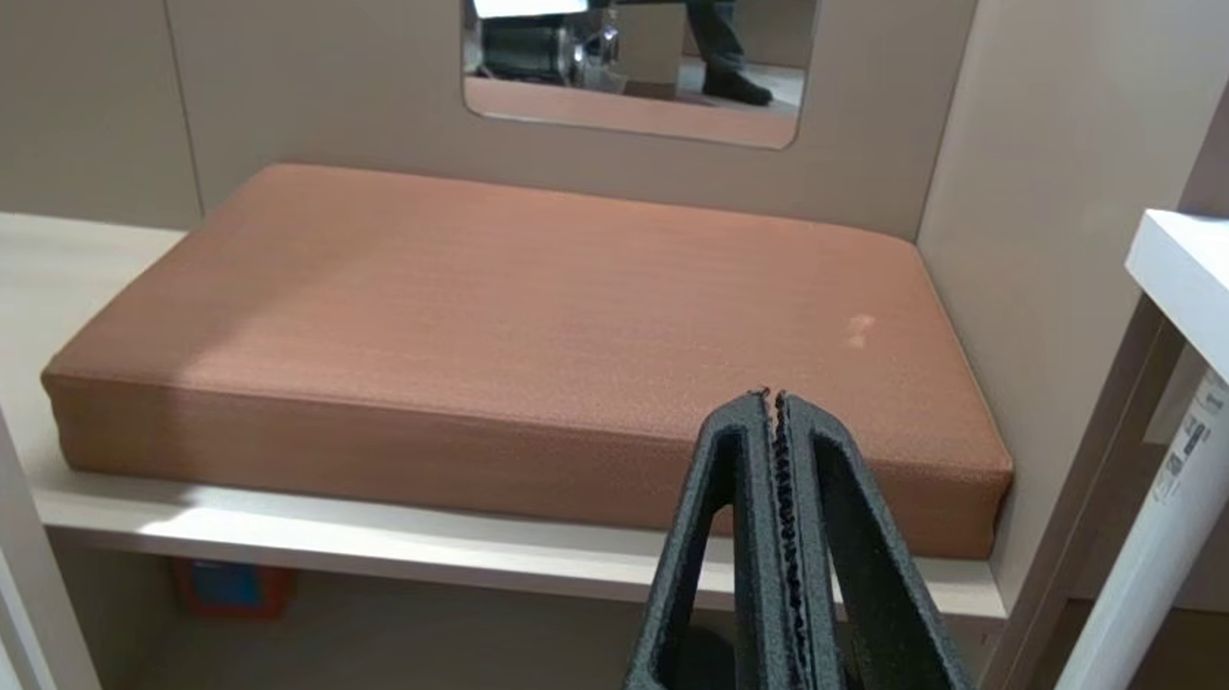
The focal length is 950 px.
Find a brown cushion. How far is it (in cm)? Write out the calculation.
Location: (527, 311)
Edge pixels: (103, 308), (983, 399)
Span in the image = √((983 − 103)² + (399 − 308)²) = 885 px
Actual span ≈ 66.8 cm
Distance from the camera = focal length × actual span / span in the image = 950 × 66.8 / 885 = 71.7 cm
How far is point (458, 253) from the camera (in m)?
0.836
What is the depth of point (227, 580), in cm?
101.4
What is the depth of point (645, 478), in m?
0.674
